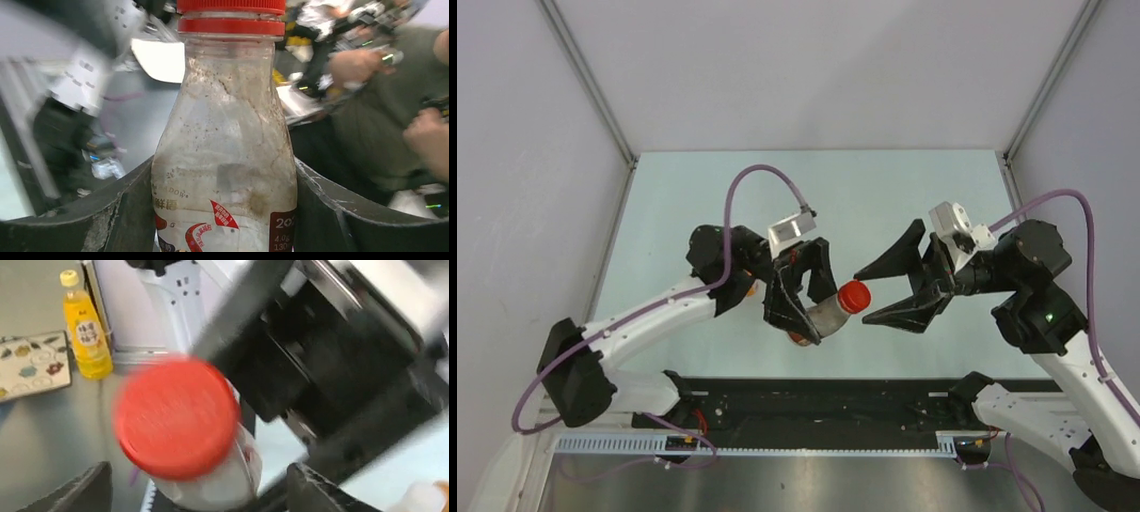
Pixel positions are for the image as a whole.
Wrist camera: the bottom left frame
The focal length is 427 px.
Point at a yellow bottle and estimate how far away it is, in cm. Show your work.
Position in the image: (86, 325)
Edge pixels: (68, 270), (99, 379)
Apparent size = √((99 − 68)² + (379 − 270)²) = 113 px
Real size ≈ 21.9 cm
Depth = focal length × real size ÷ apparent size = 427 × 21.9 ÷ 113 = 82.8 cm
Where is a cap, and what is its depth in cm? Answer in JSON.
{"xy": [176, 418], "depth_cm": 13.1}
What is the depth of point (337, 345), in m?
0.202
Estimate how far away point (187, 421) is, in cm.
13.1
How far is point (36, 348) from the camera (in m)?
0.961
